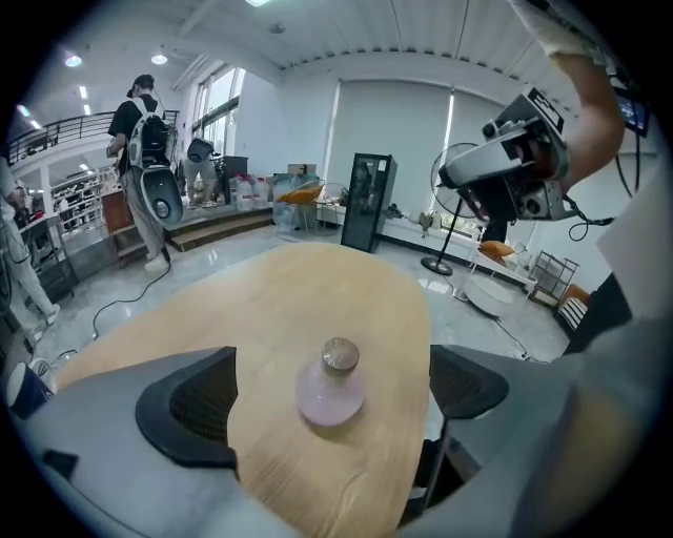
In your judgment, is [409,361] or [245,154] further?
[245,154]

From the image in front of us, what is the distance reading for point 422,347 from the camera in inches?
9.81

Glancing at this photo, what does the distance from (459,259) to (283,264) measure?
8.154 ft

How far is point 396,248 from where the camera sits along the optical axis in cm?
213.6

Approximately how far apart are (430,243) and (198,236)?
9.695 feet

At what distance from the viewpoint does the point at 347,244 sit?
1.835 meters

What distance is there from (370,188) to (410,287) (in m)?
1.345

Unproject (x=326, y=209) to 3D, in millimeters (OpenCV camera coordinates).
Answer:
(-166, -947, 2512)

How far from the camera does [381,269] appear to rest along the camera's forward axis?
1.653ft

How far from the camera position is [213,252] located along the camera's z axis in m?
1.369

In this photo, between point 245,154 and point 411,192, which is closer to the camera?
point 411,192

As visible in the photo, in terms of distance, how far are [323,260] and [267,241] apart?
5.008ft

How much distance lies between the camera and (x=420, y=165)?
1864mm

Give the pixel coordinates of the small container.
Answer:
(330, 385)

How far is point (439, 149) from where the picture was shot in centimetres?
166.9

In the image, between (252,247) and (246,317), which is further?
(252,247)

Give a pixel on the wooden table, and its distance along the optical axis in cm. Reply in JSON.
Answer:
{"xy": [315, 304], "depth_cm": 31.7}

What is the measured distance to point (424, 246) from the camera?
6.984 feet

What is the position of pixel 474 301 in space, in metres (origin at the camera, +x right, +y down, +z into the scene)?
(1.173, 0.289, 1.081)
